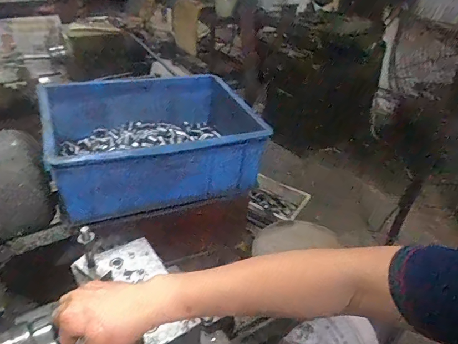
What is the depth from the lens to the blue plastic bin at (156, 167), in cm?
78.8
